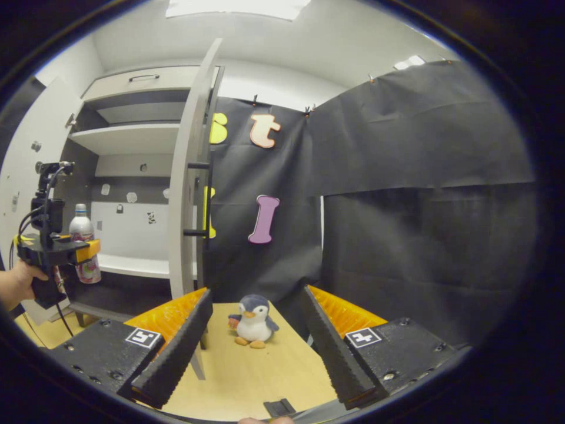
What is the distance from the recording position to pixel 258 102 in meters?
1.097

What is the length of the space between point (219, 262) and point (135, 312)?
0.567 meters

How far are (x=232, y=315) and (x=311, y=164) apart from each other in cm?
105.1

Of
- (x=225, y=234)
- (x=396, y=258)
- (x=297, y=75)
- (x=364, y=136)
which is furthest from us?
(x=297, y=75)

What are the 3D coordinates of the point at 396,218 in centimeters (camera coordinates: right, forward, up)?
(49.1, 70.2, -2.9)

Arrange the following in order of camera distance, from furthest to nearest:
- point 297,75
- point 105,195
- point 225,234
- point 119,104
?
1. point 297,75
2. point 225,234
3. point 105,195
4. point 119,104

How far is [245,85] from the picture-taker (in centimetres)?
111.7

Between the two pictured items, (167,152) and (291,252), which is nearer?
(167,152)

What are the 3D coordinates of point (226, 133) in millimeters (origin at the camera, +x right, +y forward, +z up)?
(-317, 994, 530)

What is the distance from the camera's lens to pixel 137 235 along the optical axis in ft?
1.778

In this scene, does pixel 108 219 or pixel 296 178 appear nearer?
pixel 108 219

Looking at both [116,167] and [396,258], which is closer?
[116,167]

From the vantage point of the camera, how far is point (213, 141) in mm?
935

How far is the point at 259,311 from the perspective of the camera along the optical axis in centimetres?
50.7

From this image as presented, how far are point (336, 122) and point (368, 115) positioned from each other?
239mm

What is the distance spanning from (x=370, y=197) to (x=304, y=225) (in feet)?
1.584

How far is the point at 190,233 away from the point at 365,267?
0.816m

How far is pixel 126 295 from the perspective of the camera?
540mm

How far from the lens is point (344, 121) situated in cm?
91.0

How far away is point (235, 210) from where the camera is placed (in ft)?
3.305

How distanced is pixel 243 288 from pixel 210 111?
106.2 centimetres

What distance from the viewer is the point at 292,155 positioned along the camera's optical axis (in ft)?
3.771

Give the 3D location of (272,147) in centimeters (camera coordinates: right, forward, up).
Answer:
(-5.0, 111.0, 45.5)
